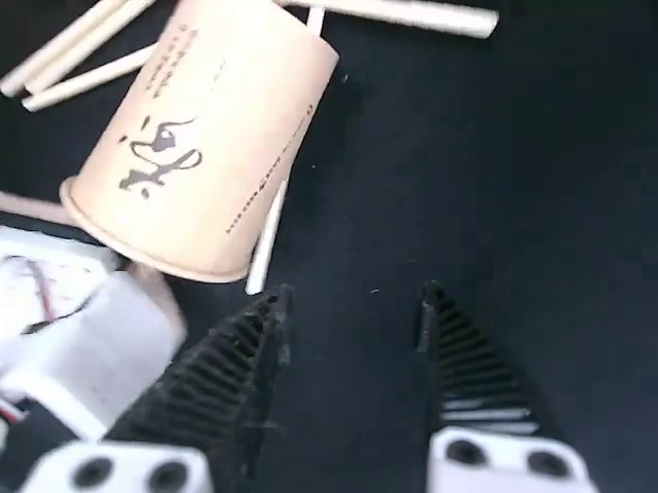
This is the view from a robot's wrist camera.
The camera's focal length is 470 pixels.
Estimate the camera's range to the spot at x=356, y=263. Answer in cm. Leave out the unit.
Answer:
23.5
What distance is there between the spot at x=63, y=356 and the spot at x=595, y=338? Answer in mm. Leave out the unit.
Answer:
279
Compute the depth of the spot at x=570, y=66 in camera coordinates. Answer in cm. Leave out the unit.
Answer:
21.2
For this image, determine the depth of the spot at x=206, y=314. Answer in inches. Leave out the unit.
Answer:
9.2
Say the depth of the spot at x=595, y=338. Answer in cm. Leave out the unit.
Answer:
28.0
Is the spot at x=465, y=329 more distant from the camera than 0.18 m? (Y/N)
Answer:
N
